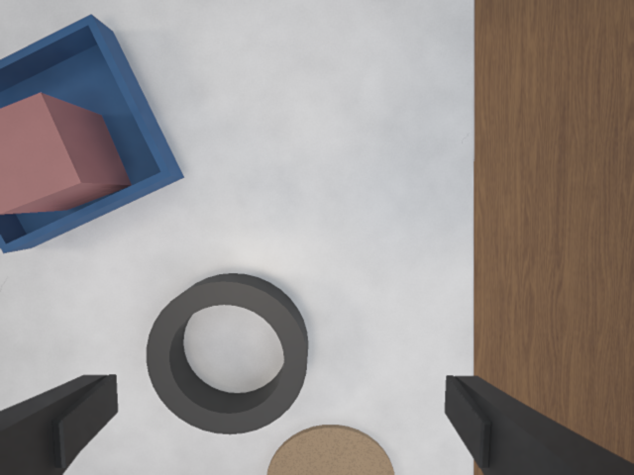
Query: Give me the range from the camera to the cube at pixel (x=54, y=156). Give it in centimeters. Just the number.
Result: 17.8
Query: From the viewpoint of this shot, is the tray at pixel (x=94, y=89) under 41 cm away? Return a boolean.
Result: true
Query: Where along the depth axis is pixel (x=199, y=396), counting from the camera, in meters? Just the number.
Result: 0.234
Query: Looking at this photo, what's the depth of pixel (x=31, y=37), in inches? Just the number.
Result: 8.7
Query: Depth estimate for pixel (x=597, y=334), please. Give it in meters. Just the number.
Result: 1.088
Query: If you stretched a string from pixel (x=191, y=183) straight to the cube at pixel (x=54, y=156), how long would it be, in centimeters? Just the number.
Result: 7.5
